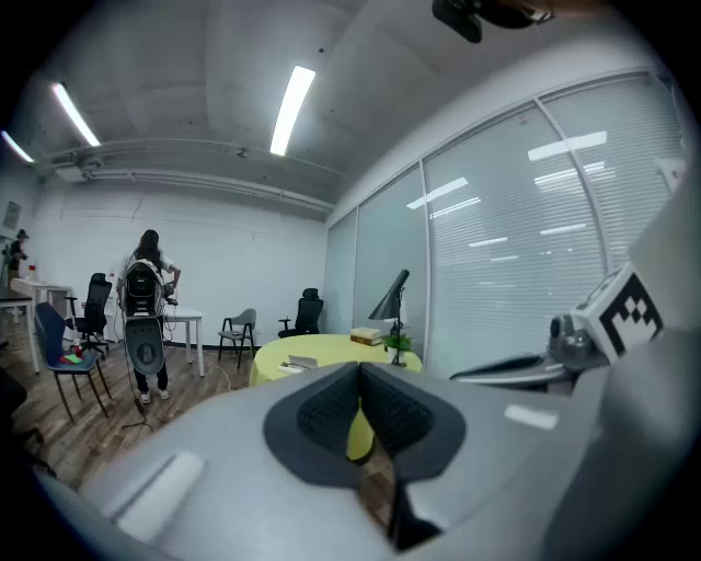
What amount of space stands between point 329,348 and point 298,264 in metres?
2.353

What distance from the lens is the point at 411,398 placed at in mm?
57

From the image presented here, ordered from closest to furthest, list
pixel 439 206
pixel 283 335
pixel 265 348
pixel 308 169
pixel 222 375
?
pixel 265 348 < pixel 439 206 < pixel 222 375 < pixel 283 335 < pixel 308 169

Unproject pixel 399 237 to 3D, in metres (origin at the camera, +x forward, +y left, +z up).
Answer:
(1.524, -0.435, 0.397)

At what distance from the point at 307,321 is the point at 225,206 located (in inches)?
105.50

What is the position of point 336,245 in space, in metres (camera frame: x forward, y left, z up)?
(2.823, 0.295, 0.568)

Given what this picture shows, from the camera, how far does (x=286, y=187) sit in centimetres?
285.4

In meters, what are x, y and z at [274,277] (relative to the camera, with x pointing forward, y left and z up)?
(2.867, 1.465, 0.014)

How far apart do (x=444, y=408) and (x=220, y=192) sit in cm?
394.2

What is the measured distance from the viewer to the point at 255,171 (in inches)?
99.29

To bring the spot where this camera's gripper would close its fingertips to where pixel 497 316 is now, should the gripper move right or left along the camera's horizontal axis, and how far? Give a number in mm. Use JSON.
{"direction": "right", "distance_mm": 809}

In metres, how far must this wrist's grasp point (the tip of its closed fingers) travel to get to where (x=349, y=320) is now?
2.104

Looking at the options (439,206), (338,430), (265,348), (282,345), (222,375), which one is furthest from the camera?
(222,375)

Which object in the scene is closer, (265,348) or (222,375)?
(265,348)

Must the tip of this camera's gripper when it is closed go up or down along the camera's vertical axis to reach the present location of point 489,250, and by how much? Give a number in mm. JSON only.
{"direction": "up", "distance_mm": 225}

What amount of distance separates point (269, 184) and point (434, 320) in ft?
11.168

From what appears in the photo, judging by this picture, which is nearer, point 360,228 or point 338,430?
point 338,430

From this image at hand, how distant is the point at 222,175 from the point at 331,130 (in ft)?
6.848

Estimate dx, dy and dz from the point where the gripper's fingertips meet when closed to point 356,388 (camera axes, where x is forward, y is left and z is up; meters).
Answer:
(-0.010, 0.006, -0.022)

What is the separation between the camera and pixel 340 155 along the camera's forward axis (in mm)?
2639

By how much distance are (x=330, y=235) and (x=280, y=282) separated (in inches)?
51.89

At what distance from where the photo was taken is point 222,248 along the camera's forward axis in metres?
2.464

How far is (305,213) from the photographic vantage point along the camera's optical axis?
330.4cm

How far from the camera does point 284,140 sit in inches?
62.28

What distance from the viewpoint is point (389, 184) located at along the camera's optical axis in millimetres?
1708

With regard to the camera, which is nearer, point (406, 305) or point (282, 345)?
point (282, 345)

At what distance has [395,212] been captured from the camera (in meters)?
1.596
